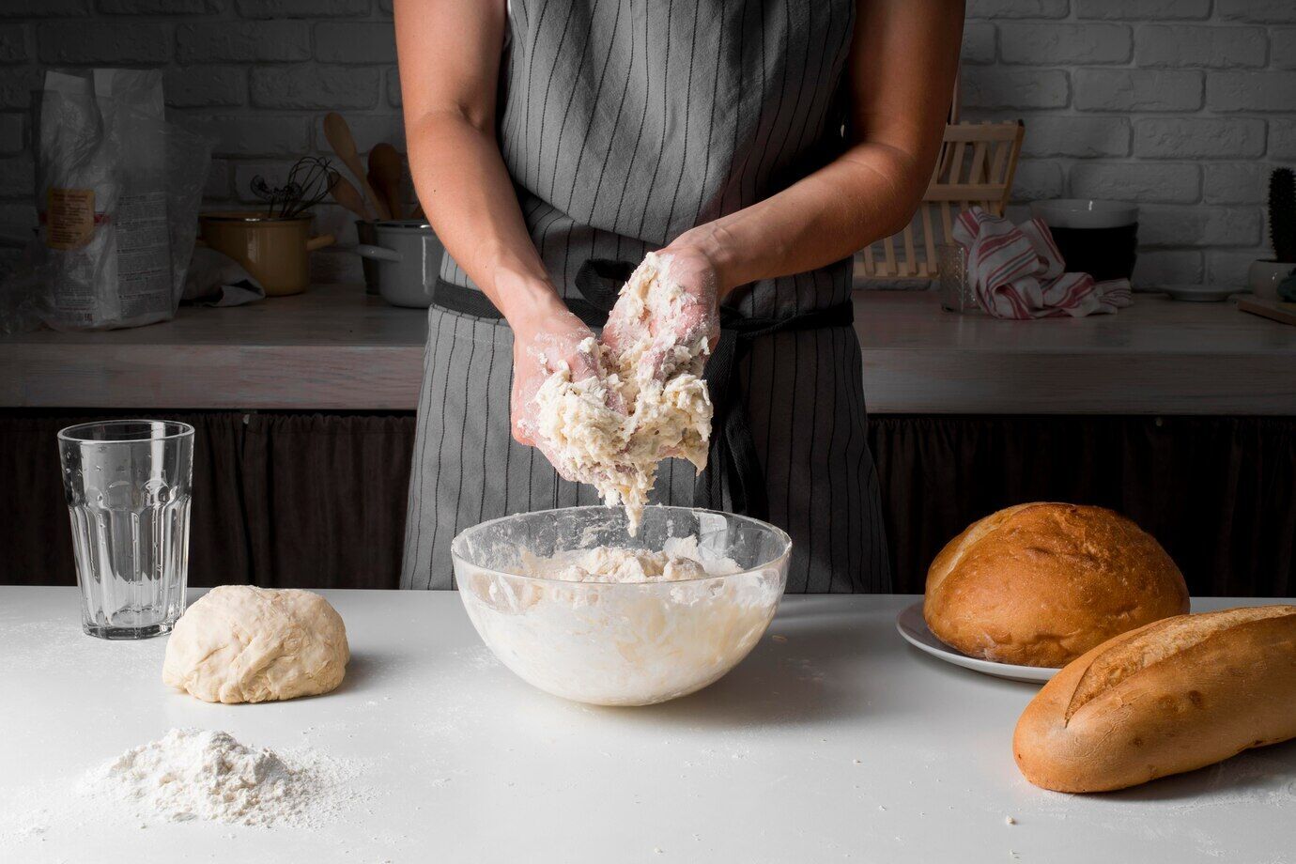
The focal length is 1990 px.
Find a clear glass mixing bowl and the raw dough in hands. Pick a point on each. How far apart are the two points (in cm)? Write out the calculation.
Clear glass mixing bowl: at (620, 613), depth ≈ 126.4 cm
Raw dough in hands: at (637, 390), depth ≈ 138.3 cm
Difference across the image ≈ 14.5 cm
Depth difference = 138.3 − 126.4 = 11.9 cm
Total distance = √(difference across the image² + depth difference²) = √(14.5² + 11.9²) = 18.8 cm
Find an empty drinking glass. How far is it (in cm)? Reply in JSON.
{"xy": [129, 523], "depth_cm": 141.0}
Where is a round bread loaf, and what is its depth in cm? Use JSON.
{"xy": [1047, 583], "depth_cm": 132.5}
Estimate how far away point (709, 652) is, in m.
1.284
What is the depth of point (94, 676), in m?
1.348
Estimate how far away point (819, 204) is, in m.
1.597
